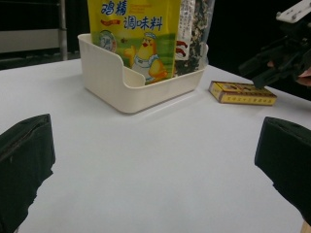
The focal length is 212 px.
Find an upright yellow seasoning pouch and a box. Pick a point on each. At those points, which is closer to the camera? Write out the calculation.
Upright yellow seasoning pouch: at (135, 33), depth ≈ 32.4 cm
Box: at (242, 92), depth ≈ 41.7 cm
Comparison: 32.4 < 41.7
Closer to the camera: upright yellow seasoning pouch
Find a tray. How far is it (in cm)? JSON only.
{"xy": [123, 83], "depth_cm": 29.5}
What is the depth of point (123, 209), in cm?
19.4
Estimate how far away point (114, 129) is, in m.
0.30
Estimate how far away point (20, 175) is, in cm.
6.6
